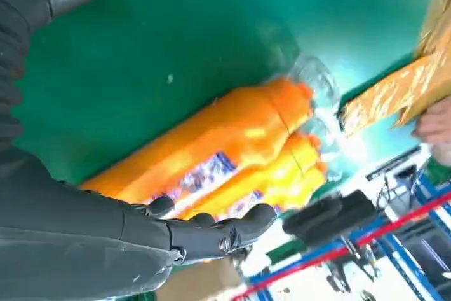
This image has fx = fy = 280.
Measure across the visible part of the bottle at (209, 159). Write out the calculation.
True size ≈ 7.2 cm
Edges: (185, 121), (223, 182)
Size in pixels = √((223 − 185)² + (182 − 121)²) = 72 px
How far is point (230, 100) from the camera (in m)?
0.26
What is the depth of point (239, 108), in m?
0.25
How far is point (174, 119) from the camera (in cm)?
28.2
